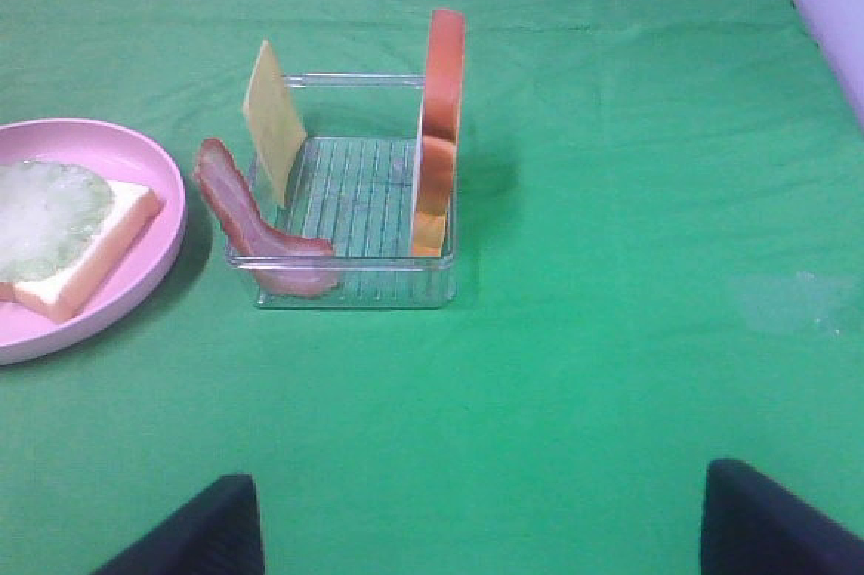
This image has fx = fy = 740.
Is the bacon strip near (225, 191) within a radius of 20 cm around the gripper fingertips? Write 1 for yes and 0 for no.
0
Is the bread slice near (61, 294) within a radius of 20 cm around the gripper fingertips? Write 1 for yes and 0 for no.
0
